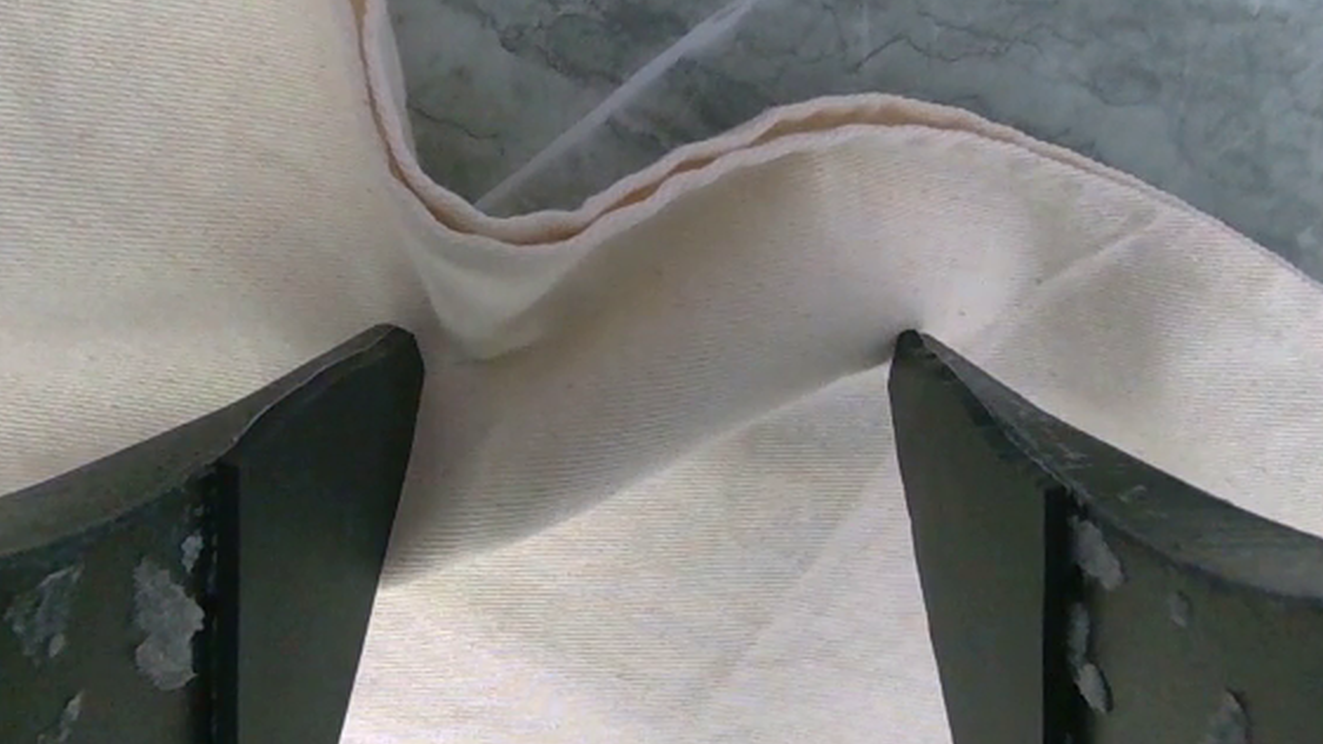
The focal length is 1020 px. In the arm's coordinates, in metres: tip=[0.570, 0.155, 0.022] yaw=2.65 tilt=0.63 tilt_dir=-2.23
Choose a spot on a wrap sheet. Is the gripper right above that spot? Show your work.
Wrap sheet: pixel (67, 196)
Going straight down, the gripper lands at: (649, 346)
Error right in the picture ≈ -0.079 m
Error up in the picture ≈ 0.024 m
Picture right, in the arm's axes = (cos(yaw), sin(yaw)) = (cos(2.65), sin(2.65)) = (-0.882, 0.472)
Picture up, in the arm's axes = (-sin(yaw), cos(yaw)) = (-0.472, -0.882)
Move = error right × picture right + error up × picture up = -0.079 × (-0.882, 0.472) + 0.024 × (-0.472, -0.882) = (0.058, -0.058) m
Target = tip + move = (0.570, 0.155) + (0.058, -0.058) = (0.628, 0.097) m
Distance to move = √(0.058² + (-0.058)²) = 0.082 m
Lined up (within 0.02 m)? 0.082 ≥ 0.02, so no
